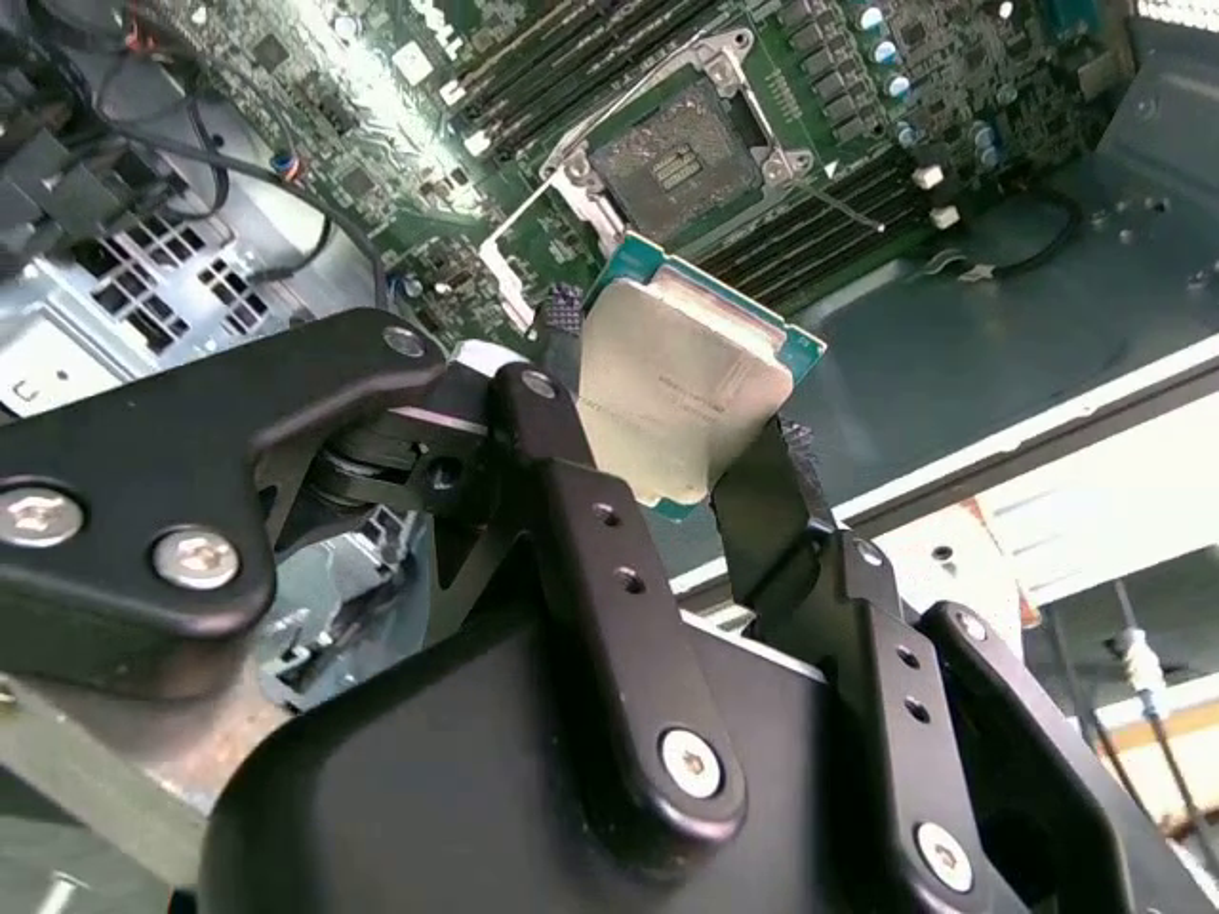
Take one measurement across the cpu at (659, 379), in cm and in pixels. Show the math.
True span ≈ 4.0 cm
Edge pixels: (581, 333), (753, 434)
Span in pixels = √((753 - 581)² + (434 - 333)²) = 199 px
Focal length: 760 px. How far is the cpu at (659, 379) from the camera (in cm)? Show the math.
Distance = focal length × true span / span in pixels = 760 × 4.0 / 199 = 15.3 cm
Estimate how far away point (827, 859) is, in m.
0.069
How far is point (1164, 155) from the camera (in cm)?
24.2
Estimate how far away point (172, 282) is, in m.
0.330
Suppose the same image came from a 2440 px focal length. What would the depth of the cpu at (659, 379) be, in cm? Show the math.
Distance = focal length × true span / span in pixels = 2440 × 4.0 / 199 = 49.0 cm
